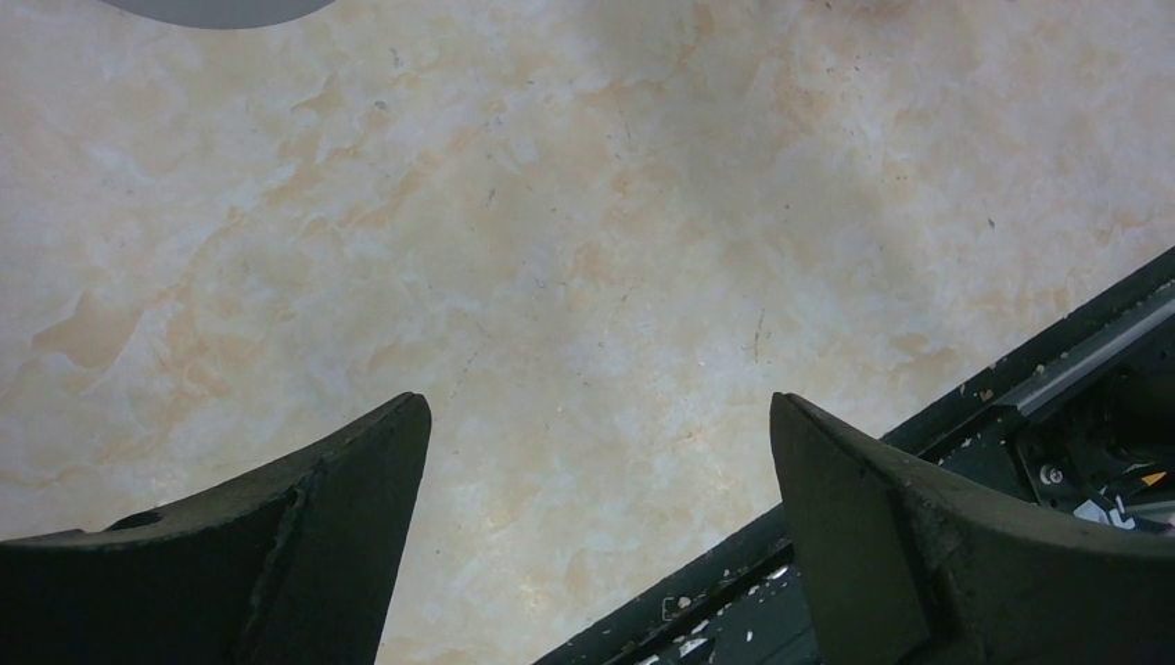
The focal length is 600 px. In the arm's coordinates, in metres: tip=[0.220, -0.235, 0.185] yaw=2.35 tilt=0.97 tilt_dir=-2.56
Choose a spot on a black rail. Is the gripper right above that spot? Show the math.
Black rail: at (1080, 376)
Where the gripper would land: (508, 393)
Offset right in the image ≈ 0.397 m
Offset up in the image ≈ 0.011 m
Image right, in the arm's axes = (cos(yaw), sin(yaw)) = (cos(2.35), sin(2.35)) = (-0.703, 0.711)
Image up, in the arm's axes = (-sin(yaw), cos(yaw)) = (-0.711, -0.703)
Move = offset right * image right + offset up * image up = 0.397 * (-0.703, 0.711) + 0.011 * (-0.711, -0.703) = (-0.287, 0.275) m
Goal = tip + move = (0.220, -0.235) + (-0.287, 0.275) = (-0.067, 0.040) m
Length of the move = sqrt((-0.287)^2 + 0.275^2) = 0.397 m
Lined up (within 0.02 m)? 0.397 >= 0.02, so no
